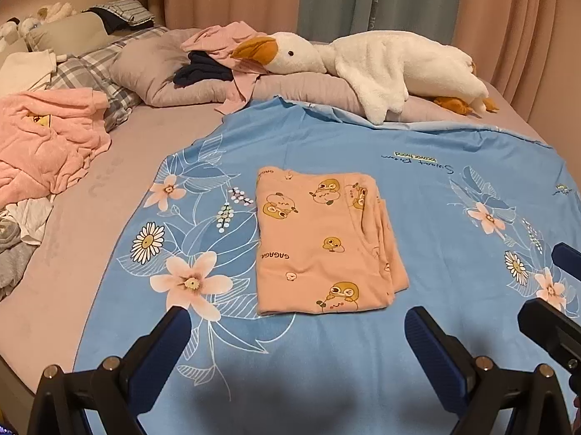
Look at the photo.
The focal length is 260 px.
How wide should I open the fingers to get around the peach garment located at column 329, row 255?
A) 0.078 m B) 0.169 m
B)
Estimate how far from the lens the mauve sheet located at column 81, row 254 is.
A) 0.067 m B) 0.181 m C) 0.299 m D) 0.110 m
C)
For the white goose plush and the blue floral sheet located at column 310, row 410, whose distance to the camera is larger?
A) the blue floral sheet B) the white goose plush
B)
